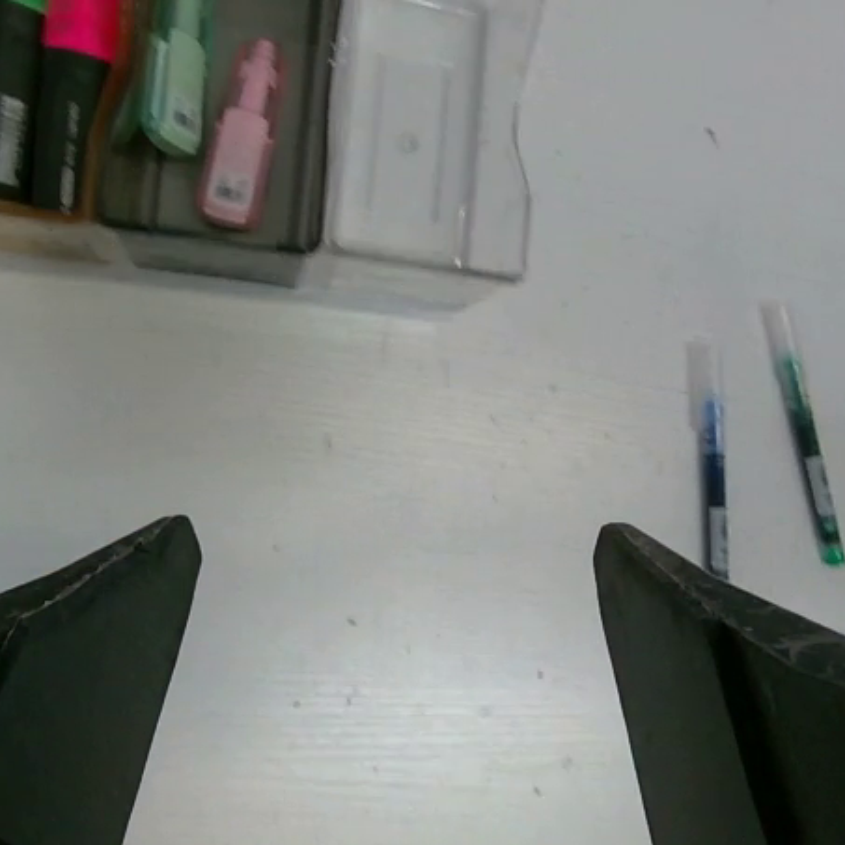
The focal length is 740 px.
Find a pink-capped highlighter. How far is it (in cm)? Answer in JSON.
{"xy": [243, 140], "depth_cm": 31.2}
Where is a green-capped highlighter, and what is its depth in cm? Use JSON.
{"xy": [178, 60], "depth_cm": 30.2}
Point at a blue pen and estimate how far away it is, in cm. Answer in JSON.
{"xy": [704, 359], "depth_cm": 37.6}
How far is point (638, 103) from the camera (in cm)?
37.3
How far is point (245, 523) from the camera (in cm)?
32.3
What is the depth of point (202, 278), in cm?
32.3
